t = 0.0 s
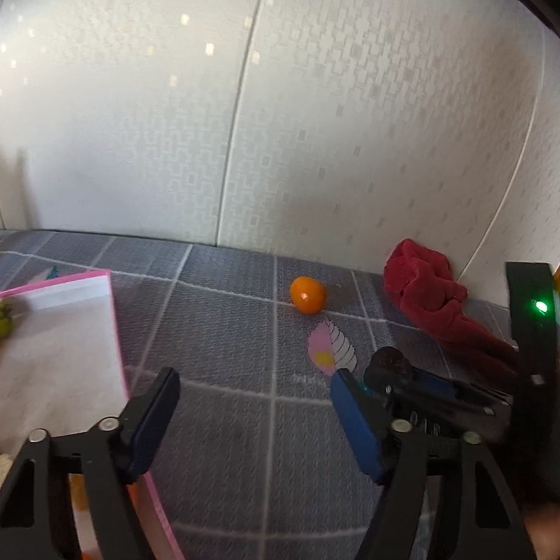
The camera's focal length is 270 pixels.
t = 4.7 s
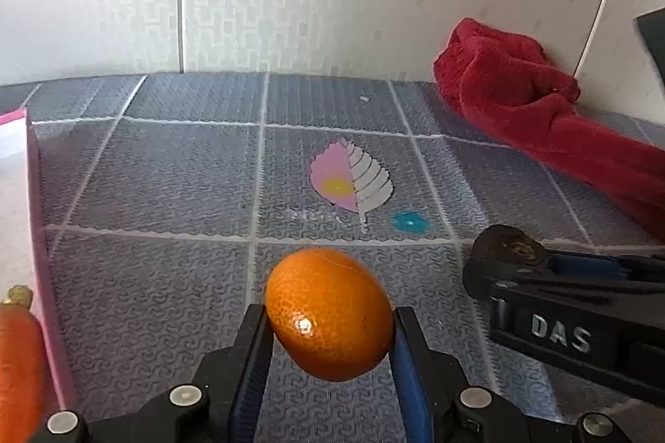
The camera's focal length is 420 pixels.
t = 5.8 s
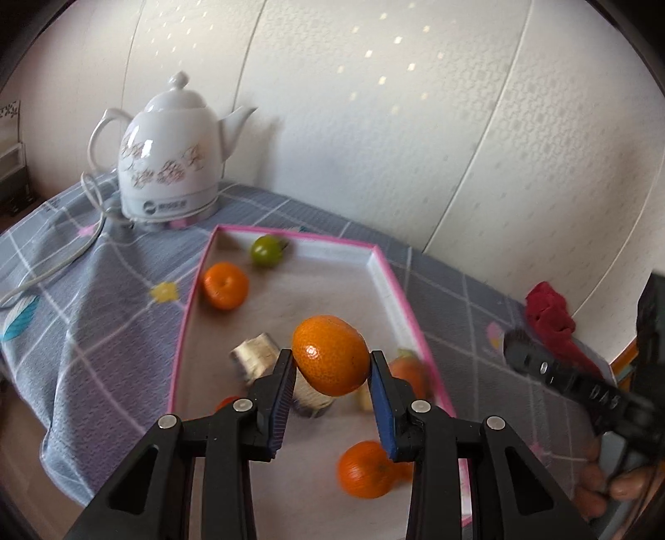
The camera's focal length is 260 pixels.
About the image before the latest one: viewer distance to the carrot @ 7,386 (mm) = 101
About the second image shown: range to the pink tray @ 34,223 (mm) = 155
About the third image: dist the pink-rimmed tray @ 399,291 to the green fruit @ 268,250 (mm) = 137
